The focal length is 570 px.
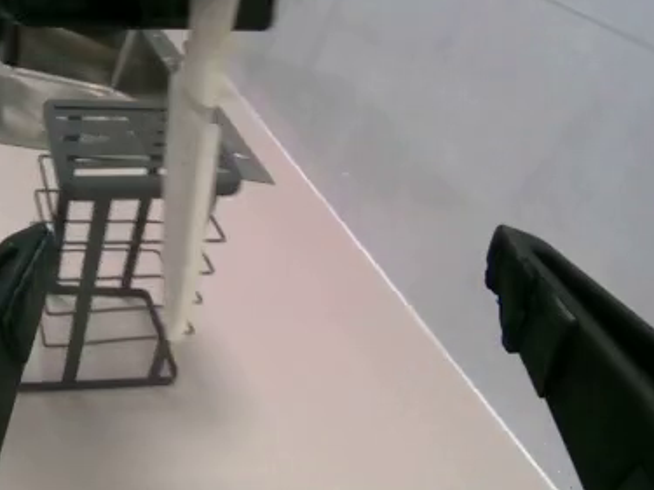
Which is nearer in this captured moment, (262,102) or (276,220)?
(276,220)

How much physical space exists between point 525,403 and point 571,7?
0.428 meters

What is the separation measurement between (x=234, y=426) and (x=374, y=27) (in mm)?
696

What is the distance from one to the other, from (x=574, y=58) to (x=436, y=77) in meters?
0.195

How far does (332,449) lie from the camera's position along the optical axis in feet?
1.542

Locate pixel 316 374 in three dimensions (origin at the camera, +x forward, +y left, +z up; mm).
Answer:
(530, 12, -120)

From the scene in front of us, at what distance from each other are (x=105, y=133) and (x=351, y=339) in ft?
1.115

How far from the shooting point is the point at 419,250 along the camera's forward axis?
0.786 m

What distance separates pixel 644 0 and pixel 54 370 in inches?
25.24

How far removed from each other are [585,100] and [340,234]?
30.2 cm

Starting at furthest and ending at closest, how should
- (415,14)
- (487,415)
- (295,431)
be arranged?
(415,14), (487,415), (295,431)

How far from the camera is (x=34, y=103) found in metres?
0.700

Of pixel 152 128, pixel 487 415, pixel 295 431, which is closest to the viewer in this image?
pixel 152 128

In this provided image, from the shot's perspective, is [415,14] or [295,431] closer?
[295,431]

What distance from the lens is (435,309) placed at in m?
0.694

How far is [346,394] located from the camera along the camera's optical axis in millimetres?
524

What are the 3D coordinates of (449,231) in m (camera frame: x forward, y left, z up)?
(0.793, -0.157, 0.018)

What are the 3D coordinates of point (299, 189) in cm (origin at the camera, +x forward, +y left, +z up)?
(79.4, 4.2, 7.6)

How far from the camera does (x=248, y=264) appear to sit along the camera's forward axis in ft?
2.023

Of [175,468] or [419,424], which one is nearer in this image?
[175,468]

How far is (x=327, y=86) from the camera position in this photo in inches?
40.70

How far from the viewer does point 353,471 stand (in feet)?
1.515

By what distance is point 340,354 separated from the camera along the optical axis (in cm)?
56.3
